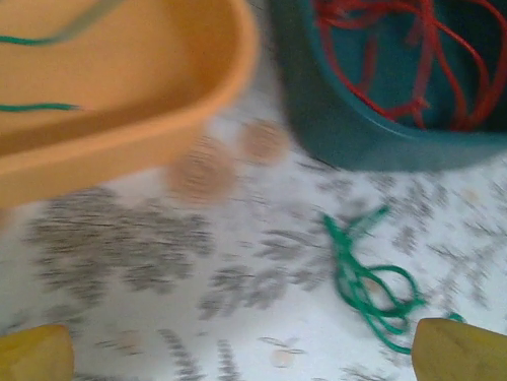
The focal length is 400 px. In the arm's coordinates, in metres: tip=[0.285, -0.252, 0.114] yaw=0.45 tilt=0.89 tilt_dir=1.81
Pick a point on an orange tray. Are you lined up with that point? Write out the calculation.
Orange tray: pixel (168, 57)
Spot straight below the gripper: (189, 355)
Error right in the image ≈ -0.020 m
Error up in the image ≈ 0.159 m
Image right, in the arm's axes = (cos(yaw), sin(yaw)) = (cos(0.45), sin(0.45)) = (0.900, 0.435)
Image up, in the arm's axes = (-sin(yaw), cos(yaw)) = (-0.435, 0.900)
Move = error right × image right + error up × image up = -0.020 × (0.900, 0.435) + 0.159 × (-0.435, 0.900) = (-0.087, 0.134) m
New position = tip + move = (0.285, -0.252) + (-0.087, 0.134) = (0.198, -0.118) m
Distance to move = √((-0.087)² + 0.134²) = 0.160 m
Lined up (within 0.02 m)? 0.160 ≥ 0.02, so no
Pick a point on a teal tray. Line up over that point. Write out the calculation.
Teal tray: pixel (338, 130)
Spot straight below the gripper: (189, 355)
Error right in the image ≈ 0.061 m
Error up in the image ≈ 0.098 m
Image right, in the arm's axes = (cos(yaw), sin(yaw)) = (cos(0.45), sin(0.45)) = (0.900, 0.435)
Image up, in the arm's axes = (-sin(yaw), cos(yaw)) = (-0.435, 0.900)
Move = error right × image right + error up × image up = 0.061 × (0.900, 0.435) + 0.098 × (-0.435, 0.900) = (0.012, 0.115) m
New position = tip + move = (0.285, -0.252) + (0.012, 0.115) = (0.297, -0.137) m
Distance to move = √(0.012² + 0.115²) = 0.116 m
Lined up to begin with (within 0.02 m)? 0.116 ≥ 0.02, so no
